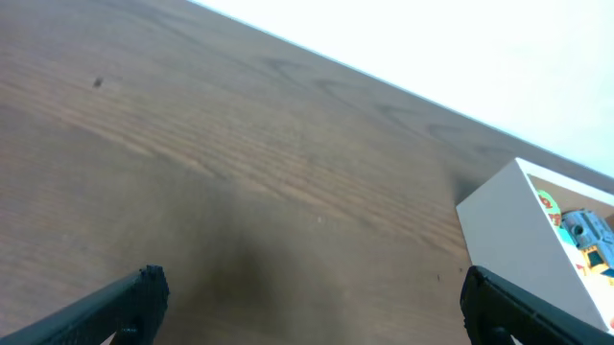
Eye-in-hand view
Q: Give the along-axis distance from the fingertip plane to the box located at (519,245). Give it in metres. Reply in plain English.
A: Measured along the approach axis, the fingertips are short of the box located at (519,245) by 0.174 metres.
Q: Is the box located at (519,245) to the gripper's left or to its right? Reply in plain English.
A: To center on the box located at (519,245), the arm must translate right.
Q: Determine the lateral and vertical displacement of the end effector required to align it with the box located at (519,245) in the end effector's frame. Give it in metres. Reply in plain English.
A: To line the gripper up with the box located at (519,245) in its own frame, it should move 0.210 metres to the right and 0.128 metres down.
